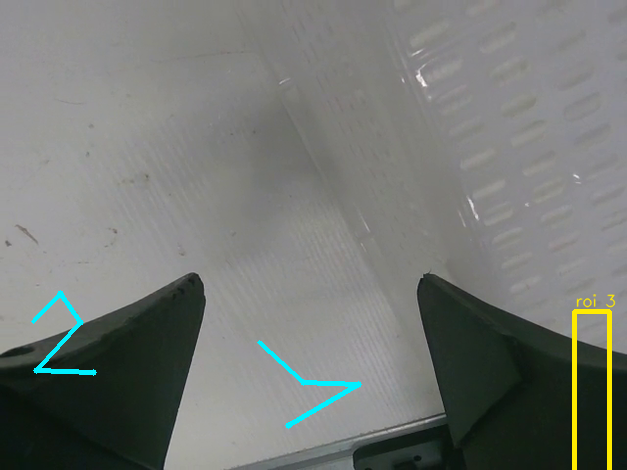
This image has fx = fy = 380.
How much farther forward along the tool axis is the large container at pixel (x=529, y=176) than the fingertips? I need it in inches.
3.1 inches

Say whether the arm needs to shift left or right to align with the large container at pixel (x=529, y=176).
Right

